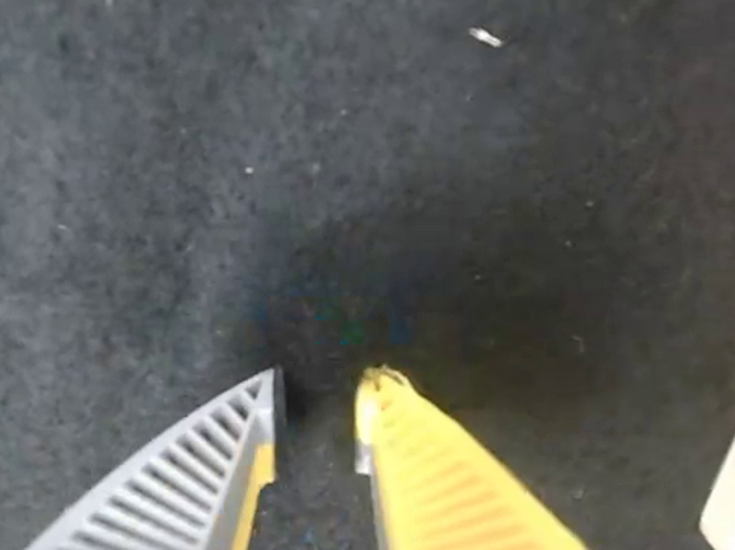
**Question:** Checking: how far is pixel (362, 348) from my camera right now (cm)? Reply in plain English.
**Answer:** The depth of pixel (362, 348) is 11.1 centimetres.

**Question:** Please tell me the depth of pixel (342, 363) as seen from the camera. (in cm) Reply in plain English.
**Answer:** The camera is separated from pixel (342, 363) by 11.1 centimetres.

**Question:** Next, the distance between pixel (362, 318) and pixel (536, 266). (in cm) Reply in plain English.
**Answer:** The actual distance between pixel (362, 318) and pixel (536, 266) is close to 2.8 centimetres.

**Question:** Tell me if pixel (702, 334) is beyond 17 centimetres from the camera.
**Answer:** Nope.

